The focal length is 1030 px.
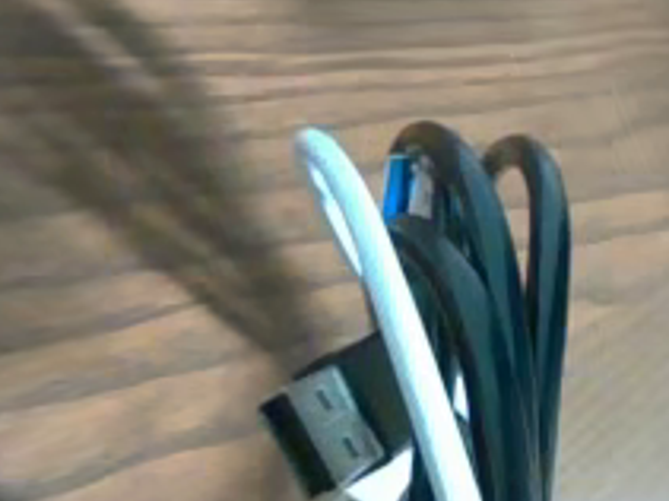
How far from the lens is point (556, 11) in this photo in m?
0.348

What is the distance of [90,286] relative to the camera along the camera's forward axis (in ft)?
0.645

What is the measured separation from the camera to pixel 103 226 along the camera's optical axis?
201mm

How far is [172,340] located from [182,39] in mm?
65

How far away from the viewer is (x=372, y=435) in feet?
0.542

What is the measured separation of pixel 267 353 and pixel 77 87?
0.213 feet

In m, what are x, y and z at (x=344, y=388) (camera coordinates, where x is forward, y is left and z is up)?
(0.167, -0.002, -0.022)

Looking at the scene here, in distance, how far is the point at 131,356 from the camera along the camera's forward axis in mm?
199

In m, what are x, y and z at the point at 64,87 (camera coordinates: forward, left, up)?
(0.203, 0.049, 0.031)

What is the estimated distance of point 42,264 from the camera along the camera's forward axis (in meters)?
0.191

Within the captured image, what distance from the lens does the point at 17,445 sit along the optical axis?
18.0 centimetres

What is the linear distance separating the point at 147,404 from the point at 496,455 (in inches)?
4.59

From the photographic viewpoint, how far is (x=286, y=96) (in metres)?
0.244

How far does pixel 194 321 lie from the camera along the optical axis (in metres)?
0.211

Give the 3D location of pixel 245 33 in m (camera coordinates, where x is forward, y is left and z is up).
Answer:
(0.239, 0.019, 0.049)
